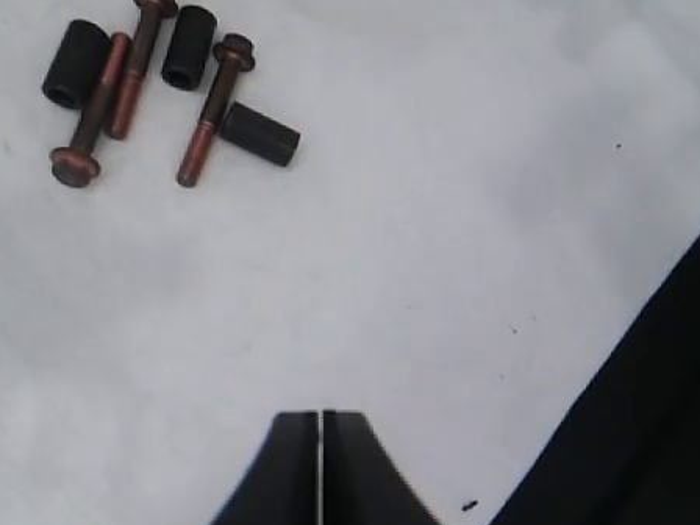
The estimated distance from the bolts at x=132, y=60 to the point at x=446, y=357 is 20 cm.
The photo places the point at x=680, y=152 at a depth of 45 cm.
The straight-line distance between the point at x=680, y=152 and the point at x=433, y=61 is 16 cm.
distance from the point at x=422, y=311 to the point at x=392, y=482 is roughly 28 cm
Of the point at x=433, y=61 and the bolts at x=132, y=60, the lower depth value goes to the bolts at x=132, y=60.
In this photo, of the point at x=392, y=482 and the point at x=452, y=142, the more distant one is the point at x=452, y=142.
